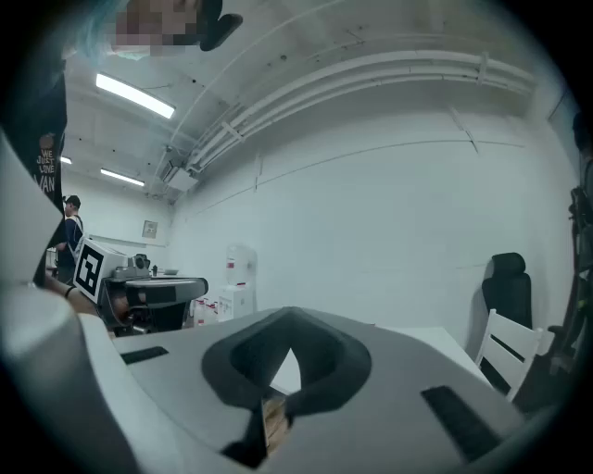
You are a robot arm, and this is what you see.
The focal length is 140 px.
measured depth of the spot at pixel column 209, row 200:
2.3 metres
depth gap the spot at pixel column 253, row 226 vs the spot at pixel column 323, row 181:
0.4 metres
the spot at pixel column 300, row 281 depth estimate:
1.2 metres
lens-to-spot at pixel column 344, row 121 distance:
1.2 metres
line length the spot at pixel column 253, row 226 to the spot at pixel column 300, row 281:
0.9 metres
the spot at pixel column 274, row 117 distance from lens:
1.3 metres
